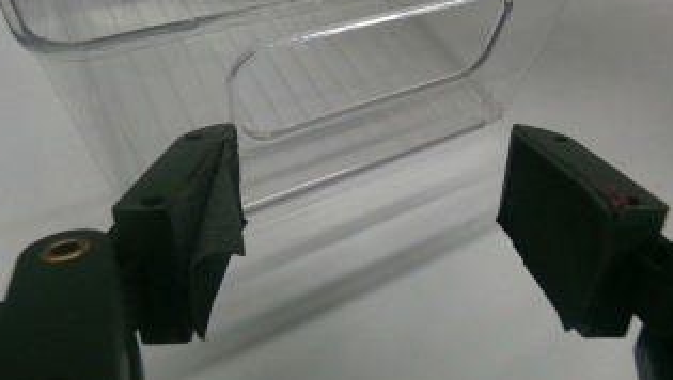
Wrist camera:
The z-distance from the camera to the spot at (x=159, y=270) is 2.9 inches.
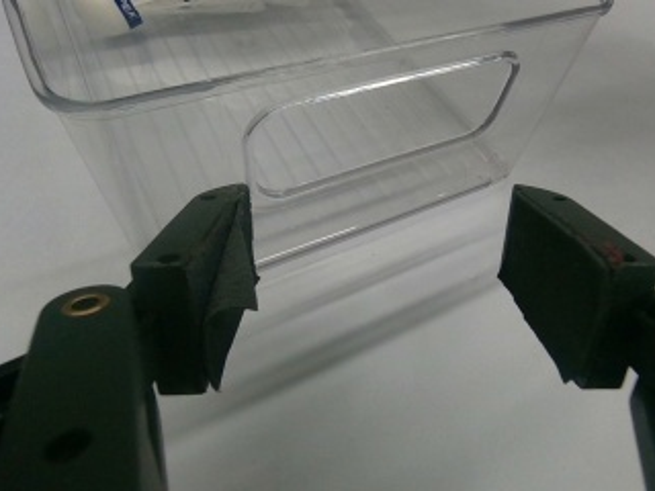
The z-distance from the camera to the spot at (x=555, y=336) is 3.6 inches.
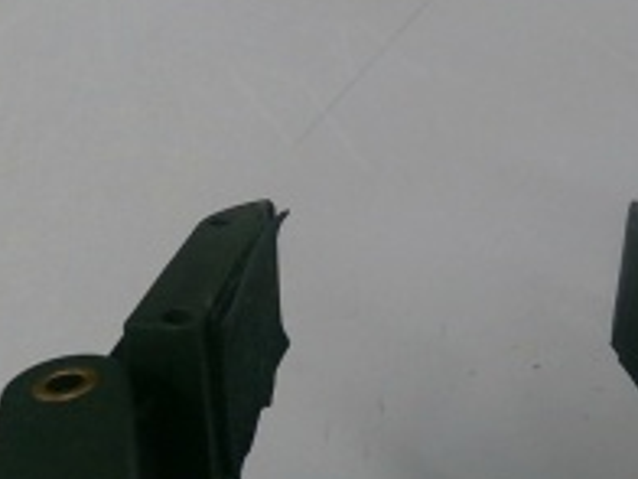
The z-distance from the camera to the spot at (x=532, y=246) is 6.8 inches.
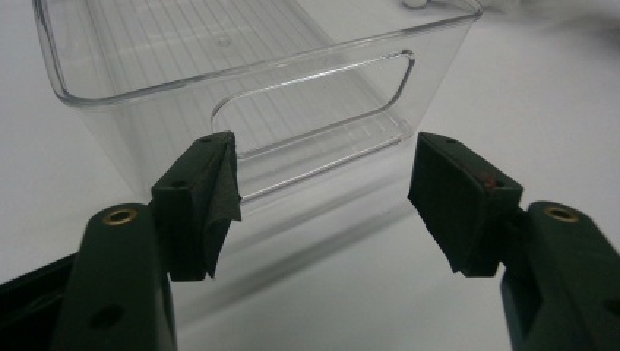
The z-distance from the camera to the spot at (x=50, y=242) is 5.5 inches.
